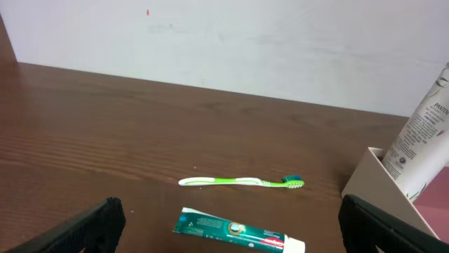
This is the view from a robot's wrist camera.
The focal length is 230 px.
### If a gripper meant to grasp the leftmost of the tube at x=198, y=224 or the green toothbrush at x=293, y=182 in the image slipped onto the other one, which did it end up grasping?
The green toothbrush.

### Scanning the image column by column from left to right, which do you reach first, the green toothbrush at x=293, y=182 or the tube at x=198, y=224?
The tube.

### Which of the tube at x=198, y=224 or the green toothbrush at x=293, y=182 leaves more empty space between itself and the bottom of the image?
The green toothbrush.

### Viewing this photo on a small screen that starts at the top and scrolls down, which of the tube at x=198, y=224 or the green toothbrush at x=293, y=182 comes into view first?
The green toothbrush.

